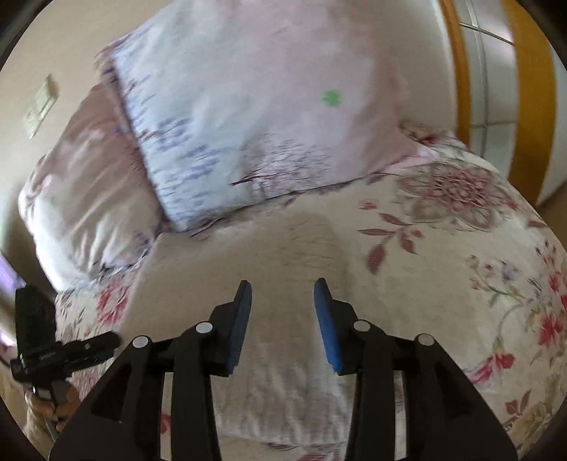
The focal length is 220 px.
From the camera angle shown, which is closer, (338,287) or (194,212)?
(338,287)

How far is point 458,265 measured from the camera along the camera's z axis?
0.533 feet

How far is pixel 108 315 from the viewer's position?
26.6 centimetres

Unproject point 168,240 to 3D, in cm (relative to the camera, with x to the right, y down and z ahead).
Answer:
(-18.4, 1.5, 31.6)

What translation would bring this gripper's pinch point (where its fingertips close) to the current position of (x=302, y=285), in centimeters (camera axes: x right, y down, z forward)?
(1.8, 1.4, 6.8)

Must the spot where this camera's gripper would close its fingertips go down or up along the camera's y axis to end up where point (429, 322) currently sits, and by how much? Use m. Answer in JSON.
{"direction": "down", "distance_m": 0.041}

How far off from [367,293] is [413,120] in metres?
0.367

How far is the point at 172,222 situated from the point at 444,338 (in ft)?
1.316

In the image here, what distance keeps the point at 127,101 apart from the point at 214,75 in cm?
17.1

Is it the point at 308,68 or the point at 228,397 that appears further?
the point at 308,68

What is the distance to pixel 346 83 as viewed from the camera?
0.681 ft

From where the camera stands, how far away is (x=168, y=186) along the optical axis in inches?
11.67

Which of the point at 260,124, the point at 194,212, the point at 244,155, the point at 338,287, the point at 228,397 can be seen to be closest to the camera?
the point at 228,397

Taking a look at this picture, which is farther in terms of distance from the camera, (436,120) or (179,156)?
(436,120)

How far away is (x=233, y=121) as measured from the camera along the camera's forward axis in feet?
0.773

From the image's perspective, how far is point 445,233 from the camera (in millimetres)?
194

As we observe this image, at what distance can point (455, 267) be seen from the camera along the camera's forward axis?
163 mm

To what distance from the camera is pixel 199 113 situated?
9.08 inches

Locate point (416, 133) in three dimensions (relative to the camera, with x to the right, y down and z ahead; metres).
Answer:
(0.255, -0.184, 0.325)

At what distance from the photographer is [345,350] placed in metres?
0.069

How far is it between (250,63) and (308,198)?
201mm

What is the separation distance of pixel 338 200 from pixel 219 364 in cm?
26.1

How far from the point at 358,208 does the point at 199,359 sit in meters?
0.250

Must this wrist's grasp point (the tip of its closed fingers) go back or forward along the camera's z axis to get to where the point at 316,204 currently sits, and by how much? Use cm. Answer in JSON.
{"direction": "forward", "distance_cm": 16.8}

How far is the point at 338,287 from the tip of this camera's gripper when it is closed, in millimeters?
85

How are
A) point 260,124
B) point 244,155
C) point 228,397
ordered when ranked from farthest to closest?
point 244,155 → point 260,124 → point 228,397

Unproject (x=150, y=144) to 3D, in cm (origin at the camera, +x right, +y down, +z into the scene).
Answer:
(-19.8, -13.0, 26.3)
